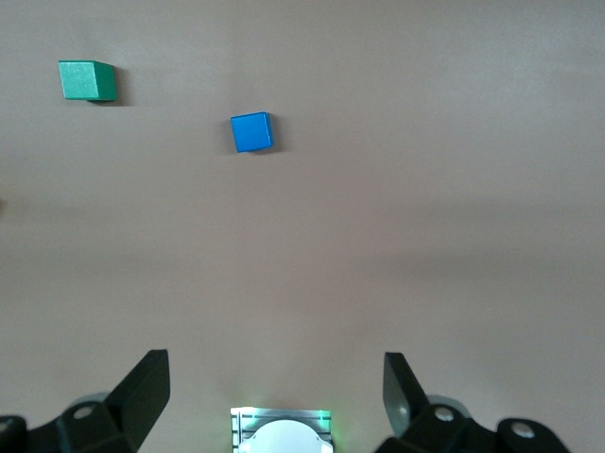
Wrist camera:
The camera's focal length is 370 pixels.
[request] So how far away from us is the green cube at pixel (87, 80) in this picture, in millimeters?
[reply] Approximately 493 mm
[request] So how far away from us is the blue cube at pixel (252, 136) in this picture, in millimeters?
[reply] Approximately 519 mm
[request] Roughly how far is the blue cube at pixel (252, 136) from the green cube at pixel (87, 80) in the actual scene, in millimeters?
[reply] Approximately 234 mm
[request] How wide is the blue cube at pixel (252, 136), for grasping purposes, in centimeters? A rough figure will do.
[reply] Approximately 5 cm
